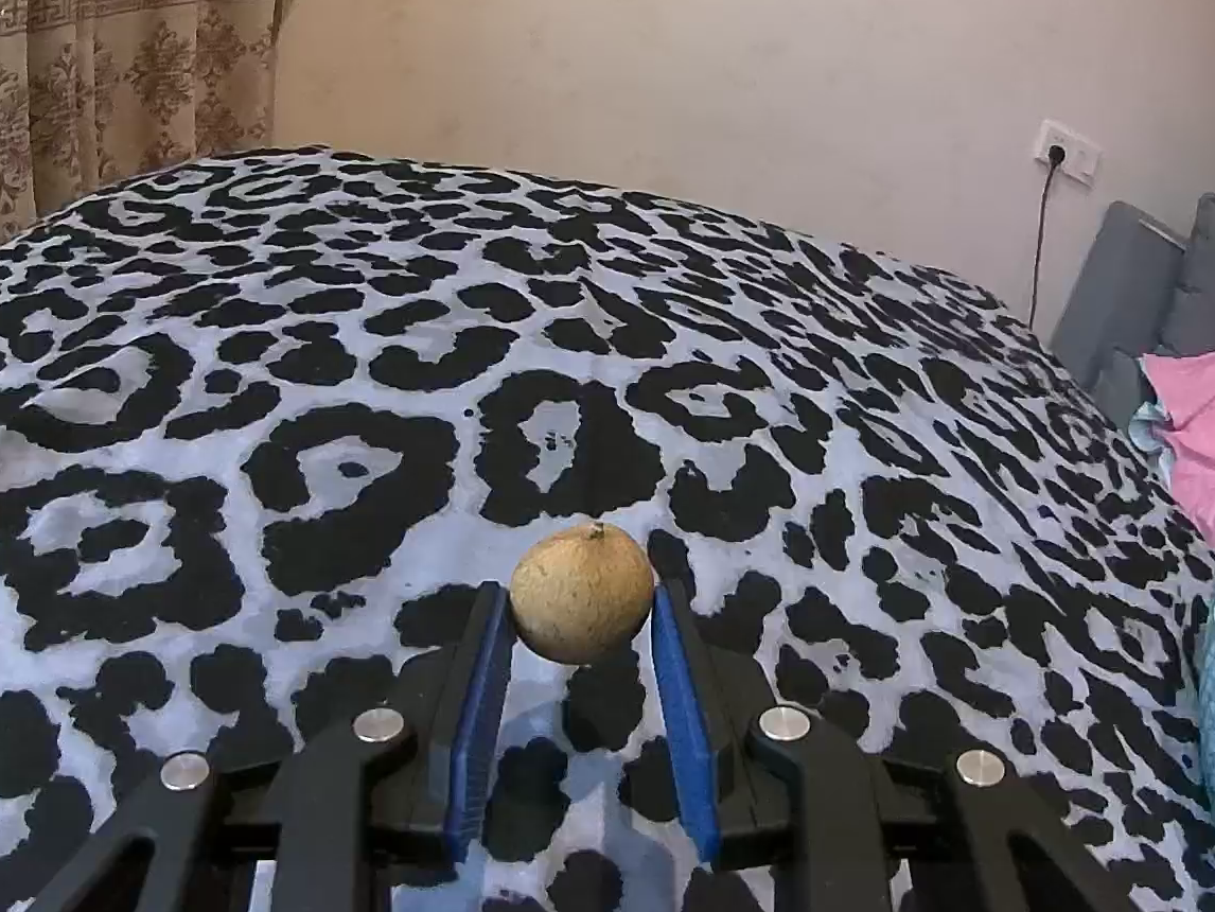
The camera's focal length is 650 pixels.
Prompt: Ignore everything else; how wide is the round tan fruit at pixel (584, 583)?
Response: ~27 mm.

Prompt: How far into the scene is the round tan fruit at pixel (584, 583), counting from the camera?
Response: ~112 mm.

